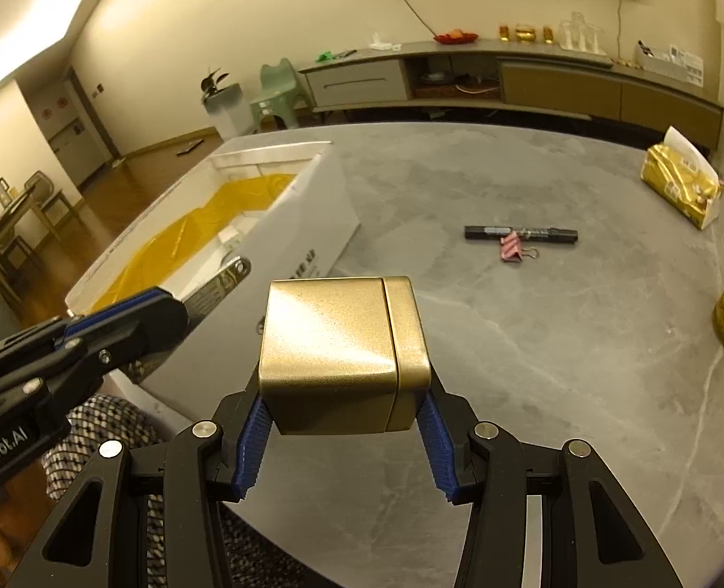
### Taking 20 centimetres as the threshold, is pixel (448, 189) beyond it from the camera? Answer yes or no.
yes

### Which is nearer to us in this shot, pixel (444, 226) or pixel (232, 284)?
pixel (232, 284)

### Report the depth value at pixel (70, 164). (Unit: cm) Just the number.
348.4

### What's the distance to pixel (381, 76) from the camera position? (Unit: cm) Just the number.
143.3

